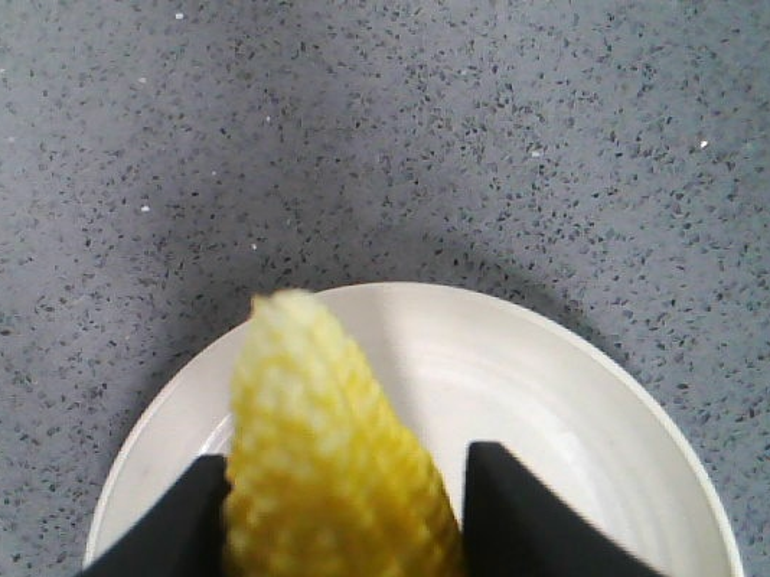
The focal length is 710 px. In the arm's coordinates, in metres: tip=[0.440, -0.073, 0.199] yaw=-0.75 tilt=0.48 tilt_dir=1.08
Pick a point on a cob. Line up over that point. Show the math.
Cob: at (332, 489)
Where the gripper would land: (345, 494)
Gap right in the picture: about 0.000 m
Gap up in the picture: about 0.004 m
Picture right, in the arm's axes = (cos(yaw), sin(yaw)) = (cos(-0.75), sin(-0.75)) = (0.732, -0.682)
Picture up, in the arm's axes = (-sin(yaw), cos(yaw)) = (0.682, 0.732)
Move = gap right * picture right + gap up * picture up = 0.000 * (0.732, -0.682) + 0.004 * (0.682, 0.732) = (0.003, 0.003) m
Goal = tip + move = (0.440, -0.073) + (0.003, 0.003) = (0.443, -0.070) m
Length of the move = sqrt(0.003^2 + 0.003^2) = 0.004 m
Lined up already (within 0.02 m)? 0.004 < 0.02, so yes
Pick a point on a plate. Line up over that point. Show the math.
Plate: at (548, 391)
Where the gripper would land: (345, 494)
Gap right in the picture: about 0.053 m
Gap up in the picture: about 0.015 m
Picture right, in the arm's axes = (cos(yaw), sin(yaw)) = (cos(-0.75), sin(-0.75)) = (0.732, -0.682)
Picture up, in the arm's axes = (-sin(yaw), cos(yaw)) = (0.682, 0.732)
Move = gap right * picture right + gap up * picture up = 0.053 * (0.732, -0.682) + 0.015 * (0.682, 0.732) = (0.049, -0.025) m
Goal = tip + move = (0.440, -0.073) + (0.049, -0.025) = (0.489, -0.098) m
Length of the move = sqrt(0.049^2 + (-0.025)^2) = 0.055 m
Lined up already (within 0.02 m)? 0.055 >= 0.02, so no
